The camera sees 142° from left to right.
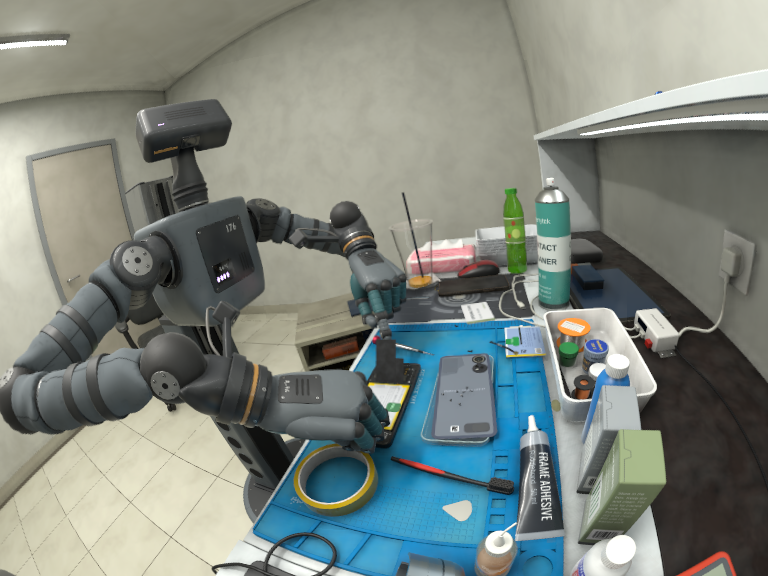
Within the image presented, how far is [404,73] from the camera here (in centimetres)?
172.7

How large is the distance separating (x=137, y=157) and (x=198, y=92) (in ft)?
2.751

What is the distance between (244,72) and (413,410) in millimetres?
2806

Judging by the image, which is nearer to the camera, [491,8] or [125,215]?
[491,8]

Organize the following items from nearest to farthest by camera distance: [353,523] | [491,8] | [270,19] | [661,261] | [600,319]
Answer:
1. [353,523]
2. [600,319]
3. [661,261]
4. [491,8]
5. [270,19]

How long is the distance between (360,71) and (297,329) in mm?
1760

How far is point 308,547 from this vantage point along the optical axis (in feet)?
0.707

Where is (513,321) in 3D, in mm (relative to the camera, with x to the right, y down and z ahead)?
(235, 61, 526)

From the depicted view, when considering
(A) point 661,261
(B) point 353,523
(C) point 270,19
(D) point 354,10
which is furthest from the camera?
(C) point 270,19

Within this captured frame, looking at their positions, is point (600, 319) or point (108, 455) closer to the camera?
point (600, 319)

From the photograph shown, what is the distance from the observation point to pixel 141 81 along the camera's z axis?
5.889 ft

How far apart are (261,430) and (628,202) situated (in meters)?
1.256

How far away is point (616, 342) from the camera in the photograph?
0.373 m

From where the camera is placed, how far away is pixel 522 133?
168.6 centimetres

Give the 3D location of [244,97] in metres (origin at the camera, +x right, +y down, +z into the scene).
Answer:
(-1.168, -1.595, 2.072)

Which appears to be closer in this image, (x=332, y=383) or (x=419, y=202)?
(x=332, y=383)

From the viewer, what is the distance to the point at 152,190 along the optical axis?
509mm

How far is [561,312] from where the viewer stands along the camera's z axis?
0.445 metres

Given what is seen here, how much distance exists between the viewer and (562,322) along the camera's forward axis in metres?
0.429

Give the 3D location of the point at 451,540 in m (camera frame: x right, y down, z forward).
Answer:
(0.060, 0.223, 0.205)

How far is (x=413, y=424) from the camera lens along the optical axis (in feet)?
1.171

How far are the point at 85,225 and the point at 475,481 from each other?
9.573 ft

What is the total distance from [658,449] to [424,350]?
39.5 cm
